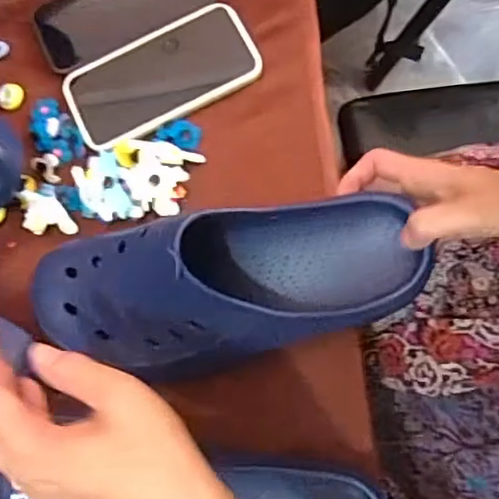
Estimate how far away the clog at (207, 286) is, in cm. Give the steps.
Edge pixels: (38, 324), (433, 250)
Actual size across the line of sight ≈ 27.2 cm
Size in pixels = √((433 − 38)² + (324 − 250)²) = 402 px
Focal length ≈ 610 px
Depth = focal length × actual size ÷ size in pixels = 610 × 27.2 ÷ 402 = 41.3 cm
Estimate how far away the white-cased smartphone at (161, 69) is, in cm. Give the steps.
Edge pixels: (74, 121), (250, 35)
Actual size across the line of sight ≈ 17.2 cm
Size in pixels = √((250 − 74)² + (121 − 35)²) = 196 px
Depth = focal length × actual size ÷ size in pixels = 610 × 17.2 ÷ 196 = 53.5 cm
